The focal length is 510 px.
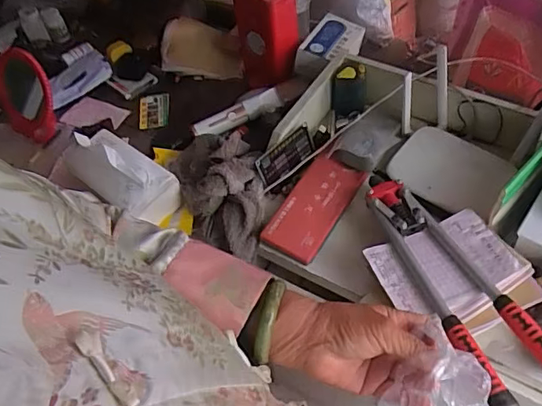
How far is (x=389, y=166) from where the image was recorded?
32.37 inches

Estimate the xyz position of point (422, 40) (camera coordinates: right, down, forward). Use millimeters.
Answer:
(607, -653, 1986)

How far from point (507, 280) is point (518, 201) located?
0.156 meters

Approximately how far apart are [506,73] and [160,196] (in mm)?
992

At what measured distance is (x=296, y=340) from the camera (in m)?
0.422

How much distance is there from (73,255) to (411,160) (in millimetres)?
644

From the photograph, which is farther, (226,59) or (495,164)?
(226,59)

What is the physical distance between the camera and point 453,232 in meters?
0.686

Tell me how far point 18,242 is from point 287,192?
56.0 cm

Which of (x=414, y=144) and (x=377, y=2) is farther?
(x=377, y=2)

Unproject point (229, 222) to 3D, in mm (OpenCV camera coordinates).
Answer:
(-61, 30, 767)

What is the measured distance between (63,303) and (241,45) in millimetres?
821

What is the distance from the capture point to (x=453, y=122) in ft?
2.774

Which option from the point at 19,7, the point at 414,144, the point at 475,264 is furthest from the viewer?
the point at 19,7

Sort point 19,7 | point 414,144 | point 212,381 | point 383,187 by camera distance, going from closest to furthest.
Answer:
1. point 212,381
2. point 383,187
3. point 414,144
4. point 19,7

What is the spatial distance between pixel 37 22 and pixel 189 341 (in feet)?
3.427

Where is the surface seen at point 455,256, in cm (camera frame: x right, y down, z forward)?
(25.0, 7.3, 66.6)

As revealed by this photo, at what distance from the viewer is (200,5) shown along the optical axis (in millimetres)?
1030

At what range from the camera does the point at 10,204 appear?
29.2cm

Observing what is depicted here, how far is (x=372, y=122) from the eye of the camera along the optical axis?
84.1 centimetres

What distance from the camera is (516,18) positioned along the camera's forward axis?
1.196 m

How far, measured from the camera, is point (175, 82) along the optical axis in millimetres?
1014

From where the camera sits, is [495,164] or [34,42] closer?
[495,164]
